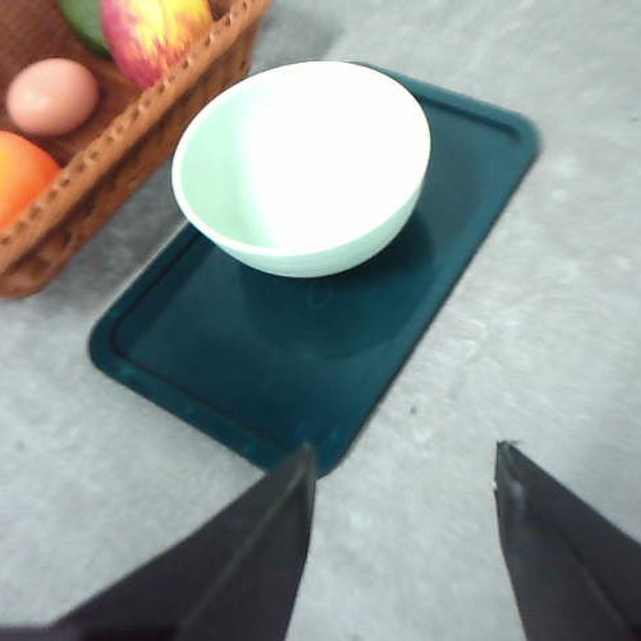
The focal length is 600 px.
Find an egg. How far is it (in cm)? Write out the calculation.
Pixel: (51, 96)
Endpoints: (52, 59), (52, 135)
Span in pixels = 135 - 59 = 76 px
Real span ≈ 4.8 cm
Distance from the camera = focal length · real span / span in pixels = 600 · 4.8 / 76 = 37.9 cm
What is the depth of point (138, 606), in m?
0.07
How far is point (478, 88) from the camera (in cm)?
41.6
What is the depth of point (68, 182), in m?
0.32
